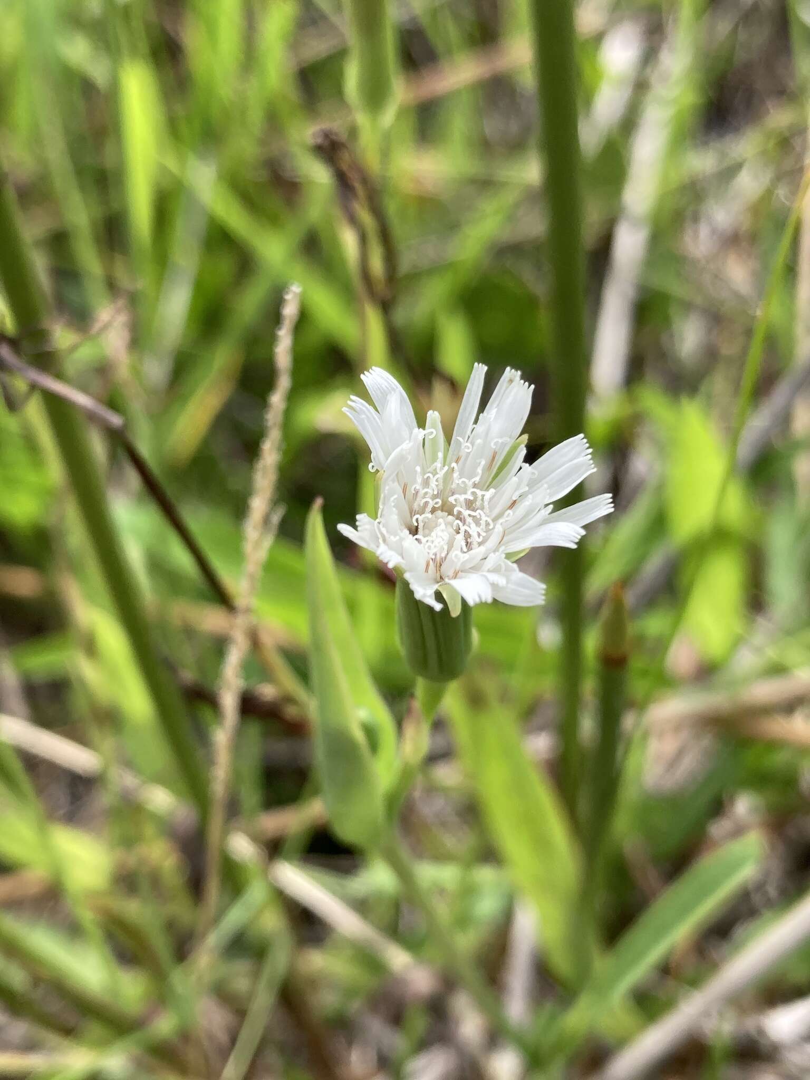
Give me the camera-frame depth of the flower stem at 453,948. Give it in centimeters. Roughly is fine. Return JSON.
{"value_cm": 14}
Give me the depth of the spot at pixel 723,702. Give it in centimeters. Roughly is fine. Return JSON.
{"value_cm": 19}
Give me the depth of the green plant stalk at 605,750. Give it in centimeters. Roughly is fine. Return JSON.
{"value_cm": 14}
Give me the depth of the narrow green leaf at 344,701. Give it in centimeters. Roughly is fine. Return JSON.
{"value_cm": 12}
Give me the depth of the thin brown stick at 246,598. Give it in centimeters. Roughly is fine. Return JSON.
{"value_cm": 13}
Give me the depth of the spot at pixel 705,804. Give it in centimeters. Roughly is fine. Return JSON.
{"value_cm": 19}
